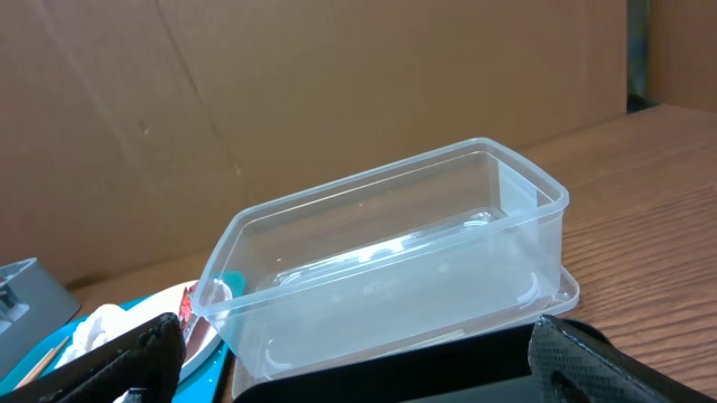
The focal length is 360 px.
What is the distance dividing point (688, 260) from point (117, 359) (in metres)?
0.409

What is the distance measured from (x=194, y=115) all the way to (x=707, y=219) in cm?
63.7

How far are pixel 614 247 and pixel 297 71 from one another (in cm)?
45.7

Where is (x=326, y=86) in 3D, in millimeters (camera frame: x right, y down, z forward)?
(-44, -173, 555)

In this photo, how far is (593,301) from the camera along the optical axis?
0.300m

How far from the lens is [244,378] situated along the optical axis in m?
0.330

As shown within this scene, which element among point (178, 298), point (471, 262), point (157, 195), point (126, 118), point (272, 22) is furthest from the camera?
point (157, 195)

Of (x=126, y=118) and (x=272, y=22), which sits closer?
(x=272, y=22)

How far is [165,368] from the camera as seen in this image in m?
0.086

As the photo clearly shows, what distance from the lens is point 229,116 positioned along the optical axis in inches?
22.10

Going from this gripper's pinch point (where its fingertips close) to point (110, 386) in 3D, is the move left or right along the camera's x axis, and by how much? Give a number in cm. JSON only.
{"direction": "left", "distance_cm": 4.6}

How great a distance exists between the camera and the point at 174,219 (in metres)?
0.625

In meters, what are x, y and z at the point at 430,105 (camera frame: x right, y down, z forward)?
(0.121, -0.151, 0.581)

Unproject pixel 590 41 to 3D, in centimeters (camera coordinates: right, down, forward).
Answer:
(36.6, -24.6, 55.9)

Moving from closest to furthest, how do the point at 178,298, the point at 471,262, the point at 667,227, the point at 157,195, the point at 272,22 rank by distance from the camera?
the point at 471,262
the point at 667,227
the point at 178,298
the point at 272,22
the point at 157,195

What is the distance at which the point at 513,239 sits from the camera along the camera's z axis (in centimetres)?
27.4

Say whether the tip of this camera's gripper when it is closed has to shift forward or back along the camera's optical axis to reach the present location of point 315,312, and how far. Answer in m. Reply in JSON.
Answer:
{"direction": "forward", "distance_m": 0.190}

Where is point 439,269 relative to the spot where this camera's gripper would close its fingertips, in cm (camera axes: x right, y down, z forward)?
(6.5, 1.8, 18.4)

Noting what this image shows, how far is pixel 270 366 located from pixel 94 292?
0.492 metres

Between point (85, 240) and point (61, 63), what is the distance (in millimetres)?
295

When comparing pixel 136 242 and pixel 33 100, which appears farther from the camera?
pixel 136 242

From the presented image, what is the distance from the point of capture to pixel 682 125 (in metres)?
0.516

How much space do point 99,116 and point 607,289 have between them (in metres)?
0.680

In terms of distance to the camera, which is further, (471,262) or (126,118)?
(126,118)

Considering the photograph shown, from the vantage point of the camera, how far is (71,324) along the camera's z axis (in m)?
0.509

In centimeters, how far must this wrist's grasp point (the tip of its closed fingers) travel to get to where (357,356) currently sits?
23.7

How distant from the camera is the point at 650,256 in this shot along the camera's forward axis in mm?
323
